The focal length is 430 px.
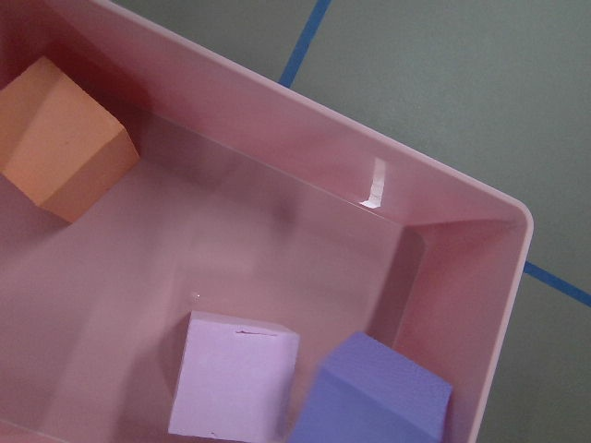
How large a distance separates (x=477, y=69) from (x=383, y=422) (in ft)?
1.015

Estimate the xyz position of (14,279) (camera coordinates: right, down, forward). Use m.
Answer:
(-0.181, 0.036, 0.275)

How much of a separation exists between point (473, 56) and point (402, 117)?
0.094 m

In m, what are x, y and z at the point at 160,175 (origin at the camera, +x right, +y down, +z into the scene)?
(-0.096, -0.034, 0.303)

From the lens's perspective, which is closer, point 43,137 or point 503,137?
point 43,137

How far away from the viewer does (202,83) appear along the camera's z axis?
0.246 m

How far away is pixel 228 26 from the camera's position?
33.2 centimetres

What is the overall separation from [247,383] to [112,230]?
139 millimetres

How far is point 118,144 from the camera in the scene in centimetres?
25.4

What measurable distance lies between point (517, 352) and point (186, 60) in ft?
1.079

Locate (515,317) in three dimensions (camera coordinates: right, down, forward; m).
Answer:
(0.181, 0.077, 0.352)

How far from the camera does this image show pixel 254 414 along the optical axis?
23.7 cm

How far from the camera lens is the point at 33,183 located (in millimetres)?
230

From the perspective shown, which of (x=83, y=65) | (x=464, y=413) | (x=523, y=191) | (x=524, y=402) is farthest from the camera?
(x=523, y=191)

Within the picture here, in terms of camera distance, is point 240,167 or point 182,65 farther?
point 240,167

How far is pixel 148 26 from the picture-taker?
0.702 feet

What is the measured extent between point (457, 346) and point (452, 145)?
0.176m

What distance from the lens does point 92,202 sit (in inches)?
11.32

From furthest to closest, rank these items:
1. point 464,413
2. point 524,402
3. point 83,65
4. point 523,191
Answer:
point 523,191 → point 524,402 → point 83,65 → point 464,413

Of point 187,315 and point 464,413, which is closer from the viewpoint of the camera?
point 464,413

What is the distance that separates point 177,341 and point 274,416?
9.0 centimetres

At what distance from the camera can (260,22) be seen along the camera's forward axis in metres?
0.338

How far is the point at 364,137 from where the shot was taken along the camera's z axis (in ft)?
0.779
